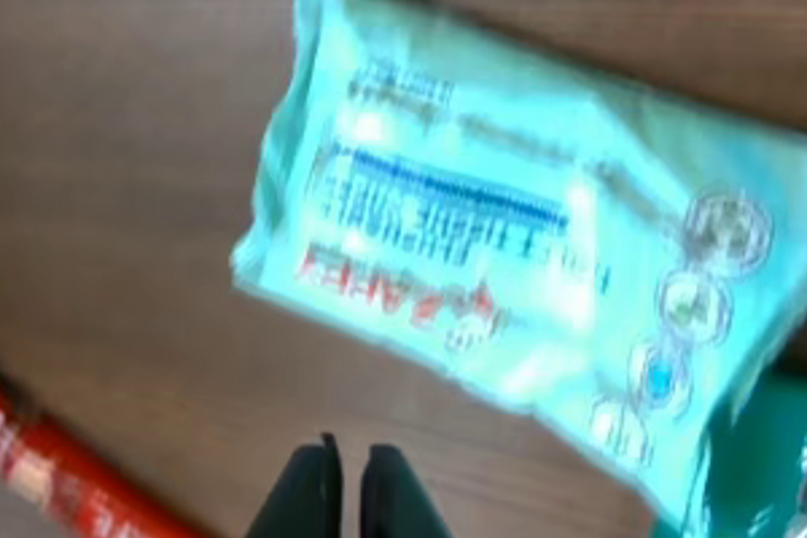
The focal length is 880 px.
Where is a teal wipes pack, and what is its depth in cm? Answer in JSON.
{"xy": [582, 238], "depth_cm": 16.9}
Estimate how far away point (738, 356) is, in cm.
16.3
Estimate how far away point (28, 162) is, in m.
0.268
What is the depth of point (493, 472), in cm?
21.3
